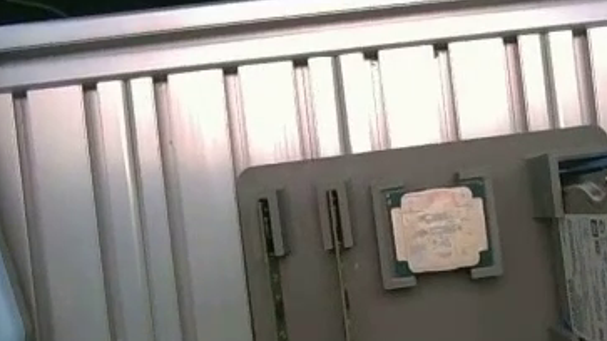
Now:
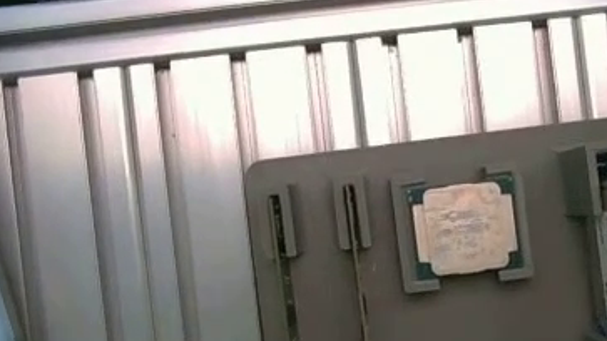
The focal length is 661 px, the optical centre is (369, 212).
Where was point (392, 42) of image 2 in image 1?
[373, 57]
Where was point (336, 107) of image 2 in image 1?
[322, 117]
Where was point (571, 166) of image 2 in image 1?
[537, 172]
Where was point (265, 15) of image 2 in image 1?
[255, 32]
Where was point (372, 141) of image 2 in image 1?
[354, 148]
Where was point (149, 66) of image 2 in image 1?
[148, 79]
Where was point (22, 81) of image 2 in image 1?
[31, 93]
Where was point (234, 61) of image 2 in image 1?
[227, 74]
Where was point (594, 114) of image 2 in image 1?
[560, 123]
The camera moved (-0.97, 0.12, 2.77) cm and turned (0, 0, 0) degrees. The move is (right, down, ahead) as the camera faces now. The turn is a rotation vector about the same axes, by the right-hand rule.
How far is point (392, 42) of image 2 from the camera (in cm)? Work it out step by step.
Match in image 1: (373, 57)
Lens distortion: small
With the camera's turn undone = (373, 57) rotated by (0, 0, 0) degrees = (373, 57)
Shift in x = 373 − 392 = -19 px
Pixels from centre = 373 − 369 = 4 px
Depth = (focal length × move right − pixels from centre × move ahead) / shift = (661 × (-0.97) − 4 × 2.77) / (-19) = (-641.17 − 11.08) / (-19) = -652.25 / (-19) = 34.3 cm
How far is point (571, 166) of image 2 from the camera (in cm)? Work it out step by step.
Match in image 1: (537, 172)
Lens distortion: small
With the camera's turn undone = (537, 172) rotated by (0, 0, 0) degrees = (537, 172)
Shift in x = 537 − 571 = -34 px
Pixels from centre = 537 − 369 = 168 px
Depth = (focal length × move right − pixels from centre × move ahead) / shift = (661 × (-0.97) − 168 × 2.77) / (-34) = (-641.17 − 465.36) / (-34) = -1106.53 / (-34) = 32.5 cm
